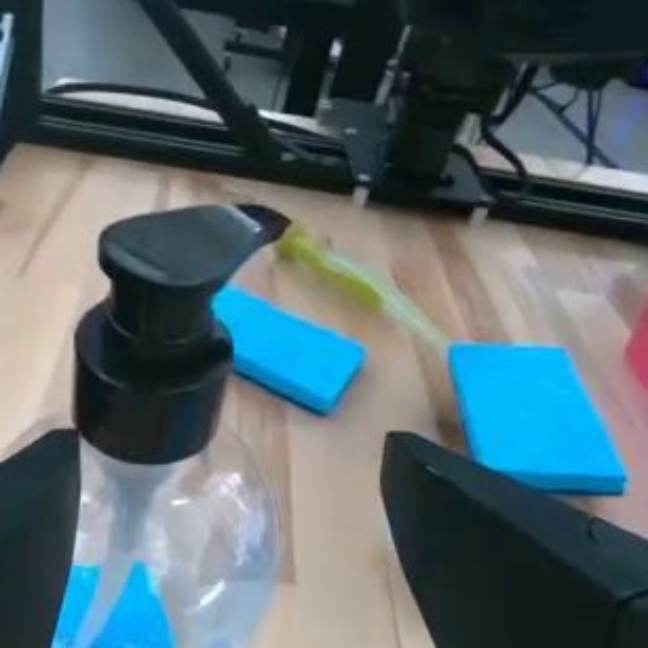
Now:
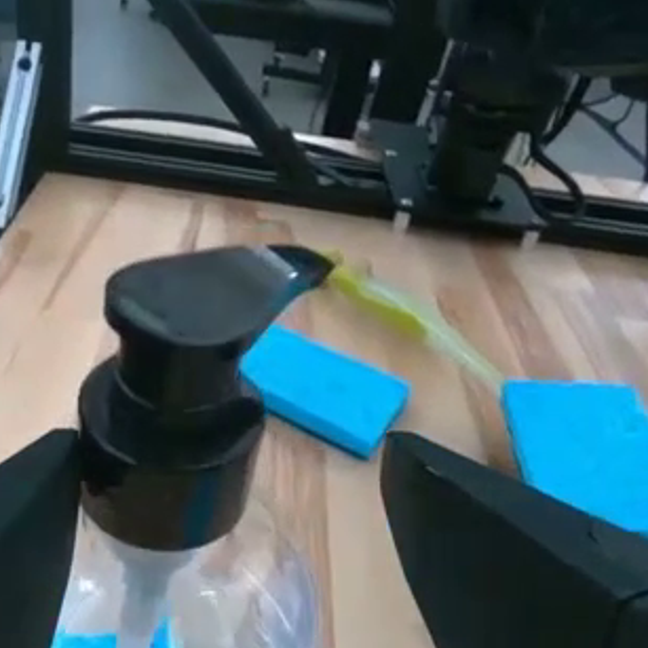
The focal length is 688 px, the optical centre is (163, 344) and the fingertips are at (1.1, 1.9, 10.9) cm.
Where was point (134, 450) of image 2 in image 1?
[122, 376]
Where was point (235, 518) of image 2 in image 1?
[207, 437]
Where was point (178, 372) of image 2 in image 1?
[158, 309]
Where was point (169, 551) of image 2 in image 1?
[152, 466]
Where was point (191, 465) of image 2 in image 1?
[169, 389]
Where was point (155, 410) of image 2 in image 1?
[139, 342]
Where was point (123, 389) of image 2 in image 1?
[113, 325]
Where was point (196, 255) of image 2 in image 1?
[172, 212]
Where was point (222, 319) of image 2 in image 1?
[197, 264]
